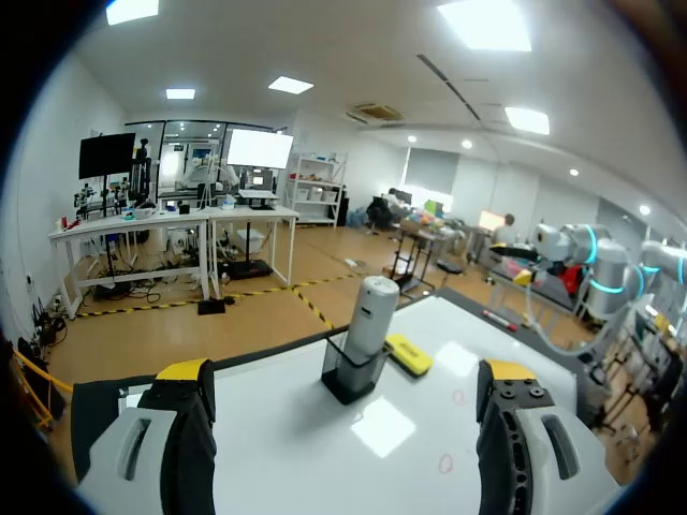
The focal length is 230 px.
From the lens, the inspection probe at [370, 315] is about 1 ft away.
Looking through the camera, the surface at [466, 232] is about 14 ft away.
Depth comparison of the surface at [470, 239] and the surface at [417, 437]: the farther is the surface at [470, 239].
The estimated depth of the surface at [248, 280] from the camera is 7 ft.
Measured from the camera, the farther of the surface at [292, 421] and the surface at [318, 310] is the surface at [318, 310].
The segment joining the surface at [499, 341] and the surface at [318, 310] has a length of 5 ft.
The distance of the surface at [470, 239] from the inspection probe at [370, 315] is about 16 ft.
